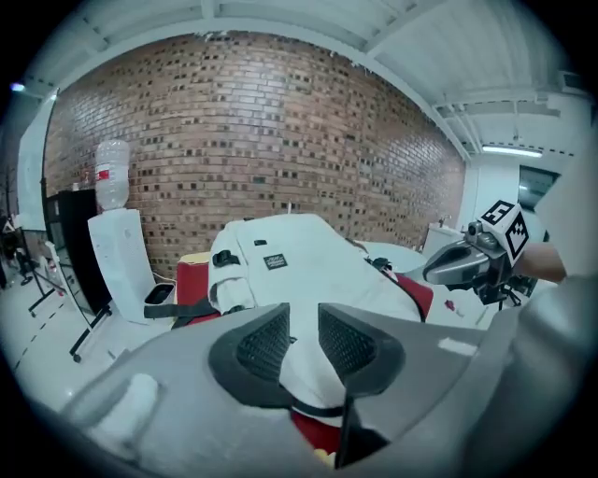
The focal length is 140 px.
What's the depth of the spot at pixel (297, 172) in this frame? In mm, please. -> 1038
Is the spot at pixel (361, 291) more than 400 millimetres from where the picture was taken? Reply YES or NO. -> NO
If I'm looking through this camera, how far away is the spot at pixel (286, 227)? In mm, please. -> 361
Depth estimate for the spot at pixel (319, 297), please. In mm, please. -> 236
